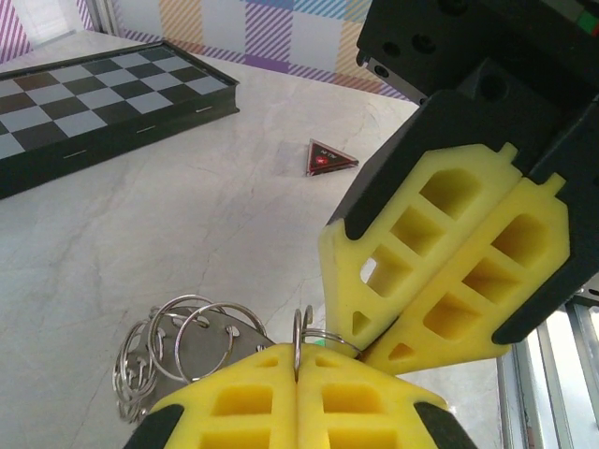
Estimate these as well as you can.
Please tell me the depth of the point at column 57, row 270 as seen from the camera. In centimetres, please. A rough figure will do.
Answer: It's 30 cm away.
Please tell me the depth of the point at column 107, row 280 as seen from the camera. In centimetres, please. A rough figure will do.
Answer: It's 30 cm away.
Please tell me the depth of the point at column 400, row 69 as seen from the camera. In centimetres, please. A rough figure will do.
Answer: It's 11 cm away.
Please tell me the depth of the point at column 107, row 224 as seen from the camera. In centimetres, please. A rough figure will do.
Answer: It's 34 cm away.
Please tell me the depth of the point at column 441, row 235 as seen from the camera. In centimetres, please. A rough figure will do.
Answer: It's 8 cm away.
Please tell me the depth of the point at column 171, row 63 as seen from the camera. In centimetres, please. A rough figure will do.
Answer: It's 51 cm away.
